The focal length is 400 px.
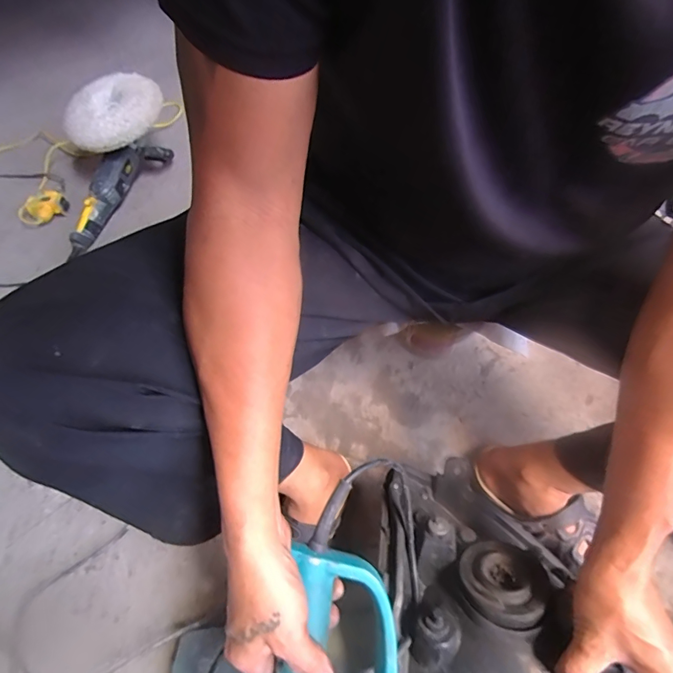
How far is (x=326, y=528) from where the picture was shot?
343 mm

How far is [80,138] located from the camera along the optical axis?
919 millimetres

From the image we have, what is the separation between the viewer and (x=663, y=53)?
0.565 feet

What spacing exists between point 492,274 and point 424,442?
373mm

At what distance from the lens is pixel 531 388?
27.26 inches

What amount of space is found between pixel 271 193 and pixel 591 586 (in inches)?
15.73

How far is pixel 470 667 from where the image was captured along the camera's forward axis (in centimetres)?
37.1

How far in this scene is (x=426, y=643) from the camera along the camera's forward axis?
0.38 meters

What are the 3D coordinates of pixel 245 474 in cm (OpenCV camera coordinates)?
(-6.4, 9.6, 27.8)

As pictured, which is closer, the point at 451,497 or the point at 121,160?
the point at 451,497

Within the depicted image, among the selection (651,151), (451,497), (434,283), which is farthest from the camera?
(451,497)

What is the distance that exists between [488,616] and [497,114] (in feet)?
1.39

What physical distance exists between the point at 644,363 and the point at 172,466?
1.272 ft

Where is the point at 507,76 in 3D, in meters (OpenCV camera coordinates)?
(0.089, -0.135, 0.206)

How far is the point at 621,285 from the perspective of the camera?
370mm

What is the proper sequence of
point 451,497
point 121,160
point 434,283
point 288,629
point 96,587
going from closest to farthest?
point 288,629
point 434,283
point 451,497
point 96,587
point 121,160

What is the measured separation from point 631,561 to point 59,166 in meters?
1.40

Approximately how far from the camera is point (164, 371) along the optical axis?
0.894 ft

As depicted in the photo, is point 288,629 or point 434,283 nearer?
point 288,629

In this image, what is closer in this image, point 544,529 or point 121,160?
point 544,529

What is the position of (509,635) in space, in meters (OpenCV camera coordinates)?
(0.159, 0.274, 0.365)

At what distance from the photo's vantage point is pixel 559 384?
2.292ft

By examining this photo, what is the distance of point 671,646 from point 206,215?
47.7cm
